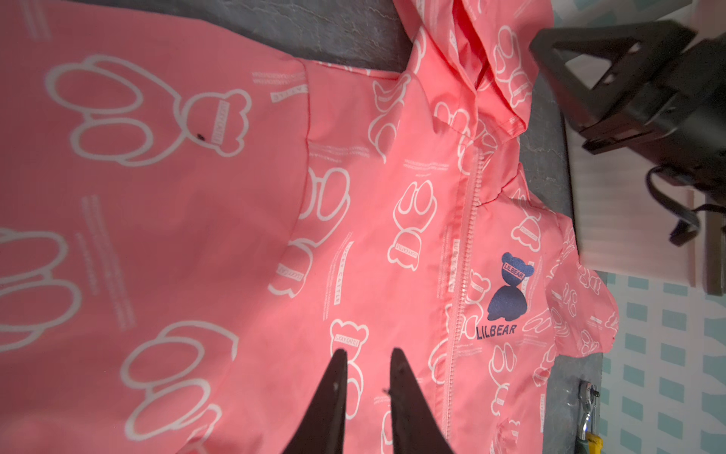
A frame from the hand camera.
distance camera to the navy bear logo at (x=506, y=291)	0.258 metres
the point at (x=354, y=261) vs the point at (x=538, y=369) farther	the point at (x=538, y=369)
the point at (x=384, y=169) distance from lens	0.156 metres
the point at (x=101, y=188) vs the point at (x=435, y=68) closest	the point at (x=101, y=188)
the point at (x=302, y=252) depth estimate	0.130 metres
the point at (x=256, y=320) depth value	0.121 metres
